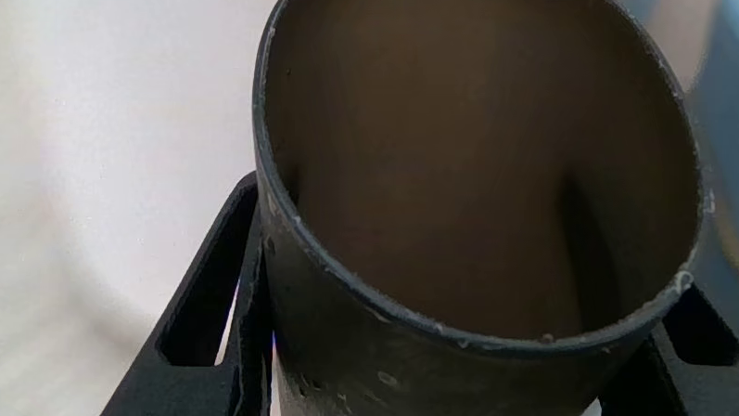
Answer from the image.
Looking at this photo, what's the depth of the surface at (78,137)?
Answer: 24.6 centimeters
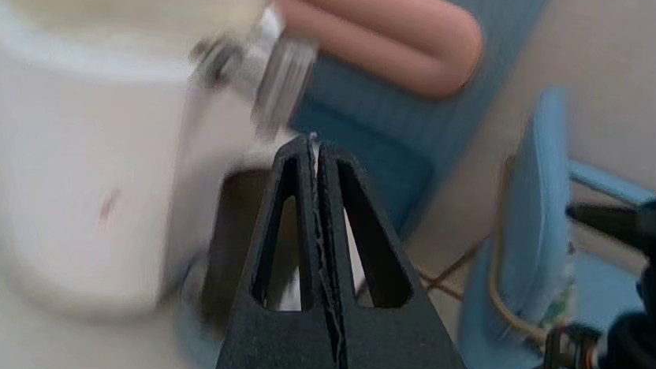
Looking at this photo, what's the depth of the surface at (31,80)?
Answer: 30.5 centimeters
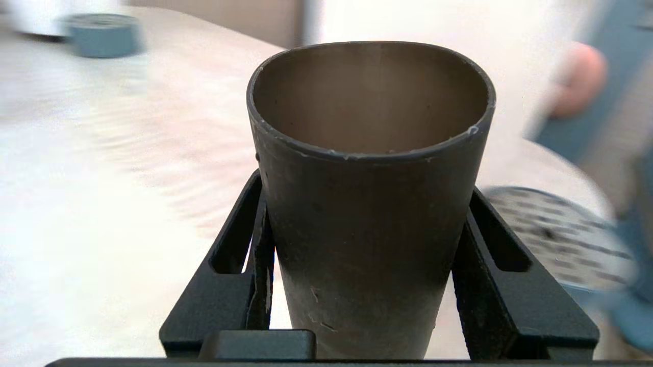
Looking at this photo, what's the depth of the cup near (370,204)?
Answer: 7.0 centimeters
